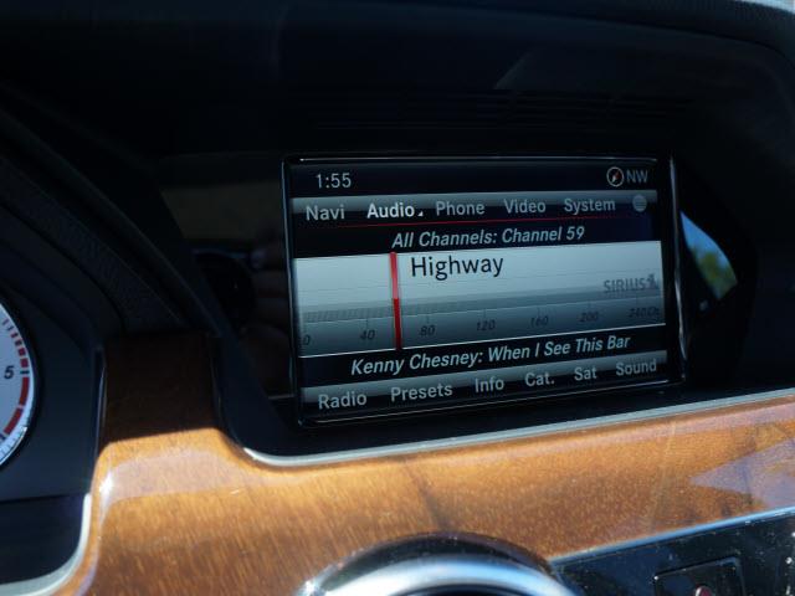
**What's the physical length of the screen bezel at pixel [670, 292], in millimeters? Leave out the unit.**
159

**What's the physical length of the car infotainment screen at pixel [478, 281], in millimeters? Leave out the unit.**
144

